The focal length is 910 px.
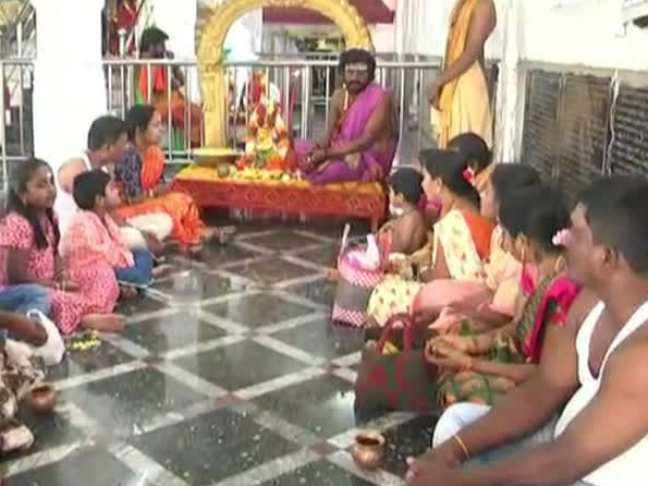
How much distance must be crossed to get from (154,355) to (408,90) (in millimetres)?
7184

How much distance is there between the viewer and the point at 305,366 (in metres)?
3.87

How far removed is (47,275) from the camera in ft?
14.0

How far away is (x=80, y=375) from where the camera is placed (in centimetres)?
369

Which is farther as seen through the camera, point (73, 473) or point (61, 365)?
point (61, 365)

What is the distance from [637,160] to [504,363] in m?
1.02

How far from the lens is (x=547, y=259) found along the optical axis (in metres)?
3.01

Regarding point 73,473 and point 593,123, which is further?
point 593,123

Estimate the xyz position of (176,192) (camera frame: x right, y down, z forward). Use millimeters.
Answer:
(-1061, -365, 6528)

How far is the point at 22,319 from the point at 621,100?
2519 millimetres

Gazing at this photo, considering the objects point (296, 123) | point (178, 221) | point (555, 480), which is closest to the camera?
point (555, 480)

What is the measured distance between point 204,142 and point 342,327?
3518 mm

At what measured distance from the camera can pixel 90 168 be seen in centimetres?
512

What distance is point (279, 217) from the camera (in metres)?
6.98

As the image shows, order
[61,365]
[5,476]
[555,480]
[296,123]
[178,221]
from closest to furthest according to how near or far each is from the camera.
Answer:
[555,480]
[5,476]
[61,365]
[178,221]
[296,123]

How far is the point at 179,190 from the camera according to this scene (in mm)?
6812

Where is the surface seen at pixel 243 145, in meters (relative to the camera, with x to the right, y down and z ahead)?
(-0.66, -0.80, 7.46)

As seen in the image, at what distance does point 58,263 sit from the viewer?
4394 millimetres

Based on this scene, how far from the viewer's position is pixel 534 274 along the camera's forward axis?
3.14 m

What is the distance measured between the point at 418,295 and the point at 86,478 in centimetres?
160

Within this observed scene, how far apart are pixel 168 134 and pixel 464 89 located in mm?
4550

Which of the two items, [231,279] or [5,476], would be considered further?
[231,279]

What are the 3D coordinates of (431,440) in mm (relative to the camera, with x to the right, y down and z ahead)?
(372, 682, 3149)
